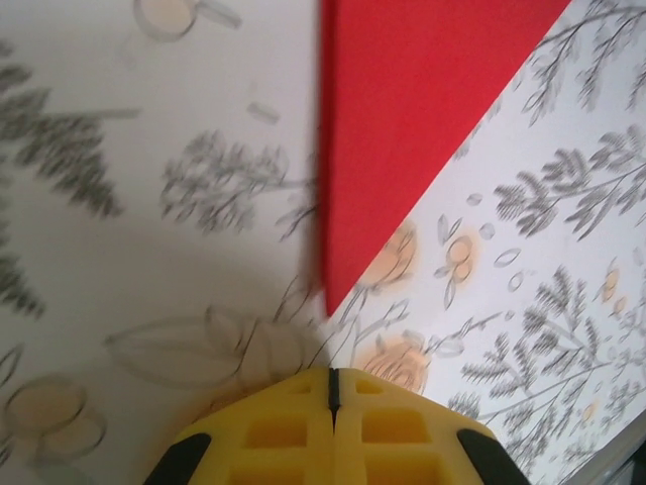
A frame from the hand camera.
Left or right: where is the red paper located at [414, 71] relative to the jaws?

right

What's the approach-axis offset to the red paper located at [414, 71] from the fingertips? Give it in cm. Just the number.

2.4

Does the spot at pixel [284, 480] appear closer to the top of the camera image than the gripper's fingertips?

no

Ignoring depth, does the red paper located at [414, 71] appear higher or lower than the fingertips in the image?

higher

